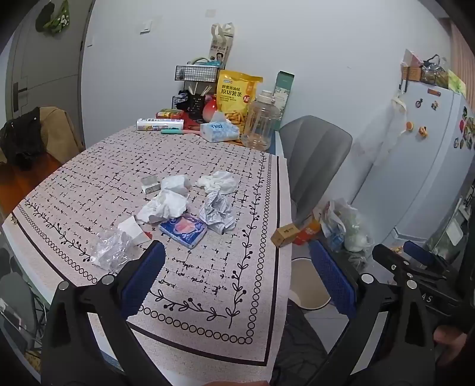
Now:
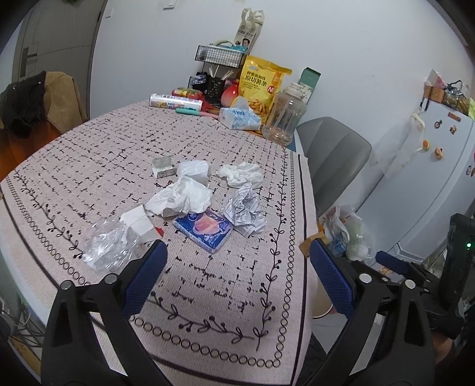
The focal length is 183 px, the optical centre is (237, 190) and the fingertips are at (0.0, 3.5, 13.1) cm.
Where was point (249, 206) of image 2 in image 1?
[219, 207]
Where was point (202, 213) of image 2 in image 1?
[180, 217]
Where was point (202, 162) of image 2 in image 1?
[179, 176]
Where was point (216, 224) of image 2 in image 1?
[192, 225]
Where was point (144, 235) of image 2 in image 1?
[136, 238]
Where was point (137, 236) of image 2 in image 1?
[130, 238]
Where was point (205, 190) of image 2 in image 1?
[181, 198]
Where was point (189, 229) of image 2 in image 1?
[170, 231]
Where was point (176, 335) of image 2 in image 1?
[161, 313]
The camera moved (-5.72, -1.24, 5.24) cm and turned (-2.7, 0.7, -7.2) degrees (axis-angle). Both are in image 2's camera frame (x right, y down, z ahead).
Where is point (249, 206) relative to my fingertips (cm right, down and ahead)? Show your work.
In image 1: (219, 207)
Lens distortion: small
Without the rotation = (219, 207) rotated by (2.7, -0.7, 7.2) degrees = (215, 196)
Disparity in x = 215 - 249 = -34 px
Pixels from centre = 215 - 237 = -22 px
Depth = (focal length * move right - pixels from centre * move ahead) / disparity = (183 * (-5.72) - (-22) * 5.24) / (-34) = (-1046.76 - (-115.28)) / (-34) = -931.48 / (-34) = 27.4 cm
Right of the camera = (x - centre x) * depth / focal length = (249 - 237) * 27.4 / 183 = 1.8 cm
Down from the camera = (y - centre y) * depth / focal length = (206 - 190) * 27.4 / 183 = 2.4 cm
Offset = (right, down, depth) - fingertips = (1.8, 2.4, 27.4) - (0.0, 3.5, 13.1) = (1.8, -1.1, 14.3) cm
If I closed now, would that point be between the fingertips? no
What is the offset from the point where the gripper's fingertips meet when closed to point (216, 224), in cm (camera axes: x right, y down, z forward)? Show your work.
In image 1: (192, 225)
Lens distortion: small
Without the rotation = (192, 225) rotated by (2.7, -0.7, 7.2) degrees = (186, 210)
Disparity in x = 186 - 216 = -30 px
Pixels from centre = 186 - 237 = -51 px
Depth = (focal length * move right - pixels from centre * move ahead) / disparity = (183 * (-5.72) - (-51) * 5.24) / (-30) = (-1046.76 - (-267.24)) / (-30) = -779.52 / (-30) = 26.0 cm
Right of the camera = (x - centre x) * depth / focal length = (216 - 237) * 26.0 / 183 = -3.0 cm
Down from the camera = (y - centre y) * depth / focal length = (224 - 190) * 26.0 / 183 = 4.8 cm
Offset = (right, down, depth) - fingertips = (-3.0, 4.8, 26.0) - (0.0, 3.5, 13.1) = (-3.0, 1.3, 12.9) cm
If I closed now, would that point be between the fingertips? no
